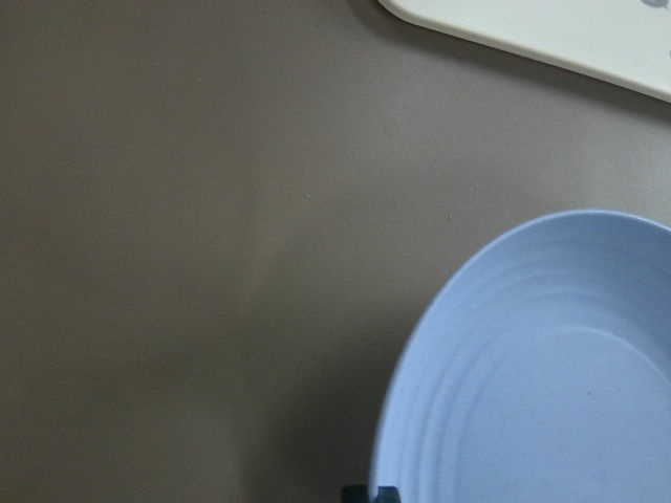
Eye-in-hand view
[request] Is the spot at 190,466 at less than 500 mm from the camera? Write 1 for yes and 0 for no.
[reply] 1
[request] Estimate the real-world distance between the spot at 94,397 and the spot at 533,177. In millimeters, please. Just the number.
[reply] 256
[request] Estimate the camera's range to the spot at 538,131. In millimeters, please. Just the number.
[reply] 295
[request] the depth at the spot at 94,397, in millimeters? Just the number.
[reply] 202
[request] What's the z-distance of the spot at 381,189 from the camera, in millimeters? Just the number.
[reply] 257
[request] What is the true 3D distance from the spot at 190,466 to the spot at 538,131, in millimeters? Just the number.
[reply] 263
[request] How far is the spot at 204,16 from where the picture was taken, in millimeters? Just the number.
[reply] 241
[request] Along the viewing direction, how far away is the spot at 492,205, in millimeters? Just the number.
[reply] 277
